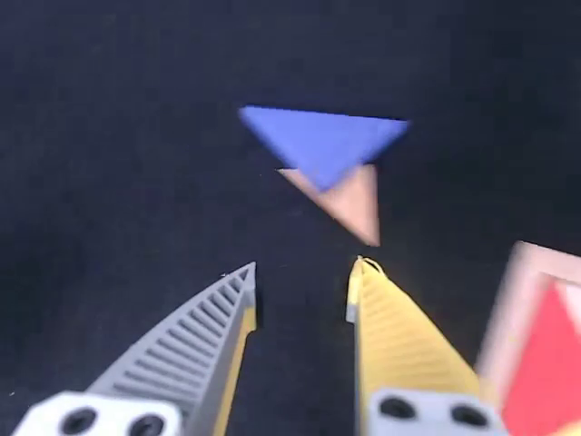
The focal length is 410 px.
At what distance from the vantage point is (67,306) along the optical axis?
176 millimetres

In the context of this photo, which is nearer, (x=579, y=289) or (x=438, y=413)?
(x=438, y=413)

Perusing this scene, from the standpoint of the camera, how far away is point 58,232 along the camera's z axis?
171 millimetres

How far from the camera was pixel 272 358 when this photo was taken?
18.1 centimetres

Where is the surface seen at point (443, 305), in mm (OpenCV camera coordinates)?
(70, 40, 178)

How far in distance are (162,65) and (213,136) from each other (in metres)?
0.034

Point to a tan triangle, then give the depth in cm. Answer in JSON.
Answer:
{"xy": [350, 200], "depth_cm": 17.0}

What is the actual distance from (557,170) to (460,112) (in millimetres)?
47

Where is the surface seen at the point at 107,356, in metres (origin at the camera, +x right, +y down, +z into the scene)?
(-0.075, 0.062, 0.180)

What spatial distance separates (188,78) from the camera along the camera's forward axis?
0.163 m

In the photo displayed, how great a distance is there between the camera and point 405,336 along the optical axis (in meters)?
0.098

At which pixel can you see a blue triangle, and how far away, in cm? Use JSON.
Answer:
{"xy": [321, 140], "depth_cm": 16.6}

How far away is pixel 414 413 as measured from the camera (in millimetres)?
74

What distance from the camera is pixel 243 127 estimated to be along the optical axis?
0.545 ft

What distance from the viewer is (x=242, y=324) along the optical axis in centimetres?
11.2

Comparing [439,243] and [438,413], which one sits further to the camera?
[439,243]

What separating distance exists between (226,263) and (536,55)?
5.88 inches

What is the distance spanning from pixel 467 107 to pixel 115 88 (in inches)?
5.51

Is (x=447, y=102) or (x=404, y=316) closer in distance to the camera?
(x=404, y=316)
